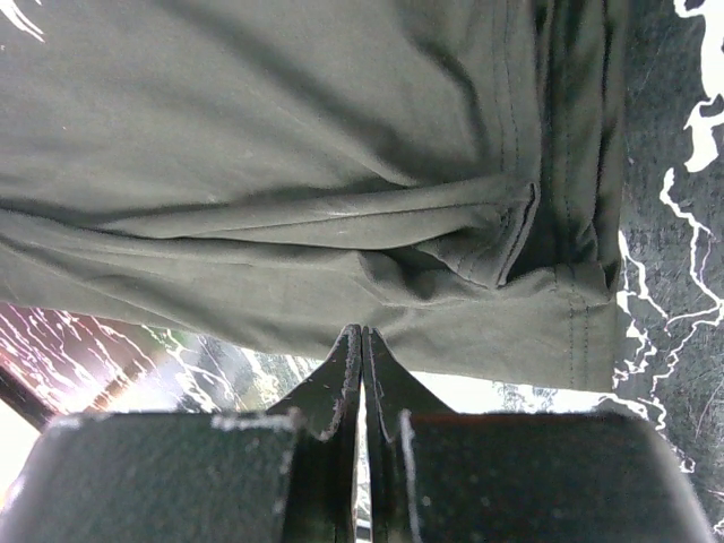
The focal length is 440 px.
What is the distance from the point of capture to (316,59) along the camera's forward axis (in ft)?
0.568

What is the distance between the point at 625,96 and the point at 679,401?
15.2 cm

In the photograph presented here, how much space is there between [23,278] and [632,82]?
41.3cm

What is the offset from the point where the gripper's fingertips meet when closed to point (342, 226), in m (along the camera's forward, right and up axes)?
(0.051, -0.009, 0.042)

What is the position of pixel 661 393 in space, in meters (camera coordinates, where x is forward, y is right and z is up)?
(0.212, 0.143, -0.057)

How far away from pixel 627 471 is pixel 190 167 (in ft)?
0.767

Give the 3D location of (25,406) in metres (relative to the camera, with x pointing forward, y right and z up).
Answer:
(0.614, -0.479, -0.183)

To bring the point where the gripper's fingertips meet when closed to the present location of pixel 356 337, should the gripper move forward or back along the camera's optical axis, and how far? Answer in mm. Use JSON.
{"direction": "back", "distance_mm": 21}

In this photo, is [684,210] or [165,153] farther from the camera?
[165,153]

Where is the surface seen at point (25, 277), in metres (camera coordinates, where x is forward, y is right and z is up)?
(0.341, -0.266, -0.001)

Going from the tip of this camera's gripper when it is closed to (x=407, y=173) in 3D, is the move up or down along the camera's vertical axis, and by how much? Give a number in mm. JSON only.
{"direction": "up", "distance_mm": 61}

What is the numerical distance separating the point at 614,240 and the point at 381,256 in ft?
0.317

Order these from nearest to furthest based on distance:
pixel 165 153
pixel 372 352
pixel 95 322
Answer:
pixel 372 352 < pixel 165 153 < pixel 95 322

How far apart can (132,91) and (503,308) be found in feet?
0.682

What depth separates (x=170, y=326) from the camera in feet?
1.058

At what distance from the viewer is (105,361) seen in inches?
16.62

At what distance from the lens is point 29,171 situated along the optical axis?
27.4 centimetres

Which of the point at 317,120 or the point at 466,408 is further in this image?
the point at 466,408

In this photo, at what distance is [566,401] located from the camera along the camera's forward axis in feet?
0.779

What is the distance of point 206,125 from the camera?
20.9cm

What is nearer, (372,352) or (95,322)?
(372,352)

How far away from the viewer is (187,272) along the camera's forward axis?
278mm

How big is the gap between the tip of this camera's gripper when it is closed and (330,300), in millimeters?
105

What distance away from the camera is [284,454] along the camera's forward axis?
1.33 inches

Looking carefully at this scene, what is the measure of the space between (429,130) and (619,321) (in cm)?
12.0

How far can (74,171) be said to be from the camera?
25.9 cm

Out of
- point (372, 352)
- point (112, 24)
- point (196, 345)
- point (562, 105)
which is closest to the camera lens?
point (372, 352)
